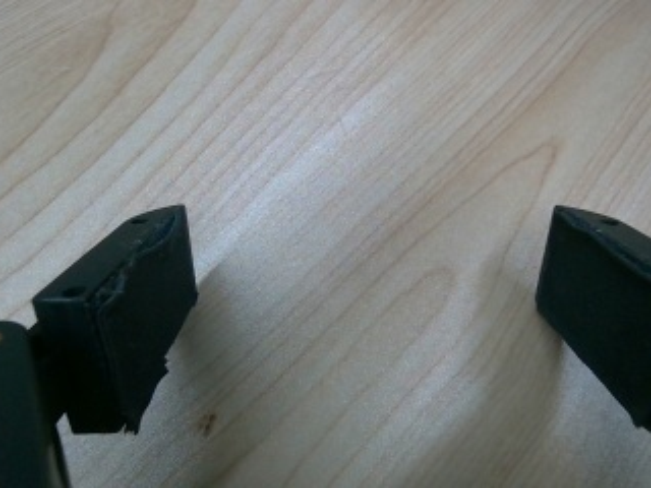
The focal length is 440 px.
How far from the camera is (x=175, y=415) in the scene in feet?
0.296

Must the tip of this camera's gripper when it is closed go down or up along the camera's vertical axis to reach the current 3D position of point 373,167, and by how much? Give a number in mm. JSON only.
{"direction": "up", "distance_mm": 26}

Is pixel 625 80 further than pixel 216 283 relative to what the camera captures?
Yes

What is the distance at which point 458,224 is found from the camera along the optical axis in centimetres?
10.7

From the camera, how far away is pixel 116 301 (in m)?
0.064

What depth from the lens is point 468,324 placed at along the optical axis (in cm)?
9.7

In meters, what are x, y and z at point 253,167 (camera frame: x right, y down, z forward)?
(-0.019, -0.020, 0.114)

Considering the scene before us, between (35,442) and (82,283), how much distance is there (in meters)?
0.023

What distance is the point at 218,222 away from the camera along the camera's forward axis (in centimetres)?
10.8

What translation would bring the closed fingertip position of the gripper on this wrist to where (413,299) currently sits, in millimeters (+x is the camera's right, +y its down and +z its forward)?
(7, 6, -13)

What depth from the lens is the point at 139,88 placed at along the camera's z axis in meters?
0.125

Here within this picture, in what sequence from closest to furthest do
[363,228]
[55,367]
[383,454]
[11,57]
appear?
[55,367], [383,454], [363,228], [11,57]

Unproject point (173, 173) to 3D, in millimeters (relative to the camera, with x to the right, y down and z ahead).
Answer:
(-39, -18, 113)

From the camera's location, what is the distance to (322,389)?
0.092m

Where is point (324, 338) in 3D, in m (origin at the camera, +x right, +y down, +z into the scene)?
(0.000, 0.021, 0.096)

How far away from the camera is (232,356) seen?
95 millimetres

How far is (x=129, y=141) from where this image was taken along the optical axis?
0.118 metres

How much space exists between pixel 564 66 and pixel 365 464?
12.2 centimetres

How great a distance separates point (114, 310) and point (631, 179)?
0.123m

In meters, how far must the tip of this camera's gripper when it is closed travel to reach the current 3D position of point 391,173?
0.025

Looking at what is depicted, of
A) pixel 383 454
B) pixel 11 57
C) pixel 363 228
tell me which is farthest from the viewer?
pixel 11 57

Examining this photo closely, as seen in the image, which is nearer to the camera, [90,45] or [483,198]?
[483,198]

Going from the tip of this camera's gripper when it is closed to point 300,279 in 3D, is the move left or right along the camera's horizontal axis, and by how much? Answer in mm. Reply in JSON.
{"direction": "left", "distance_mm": 19}

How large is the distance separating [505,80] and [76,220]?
0.122 meters

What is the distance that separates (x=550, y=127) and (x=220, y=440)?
0.113m

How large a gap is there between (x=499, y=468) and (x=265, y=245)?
0.224 feet

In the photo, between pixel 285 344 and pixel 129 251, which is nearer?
pixel 129 251
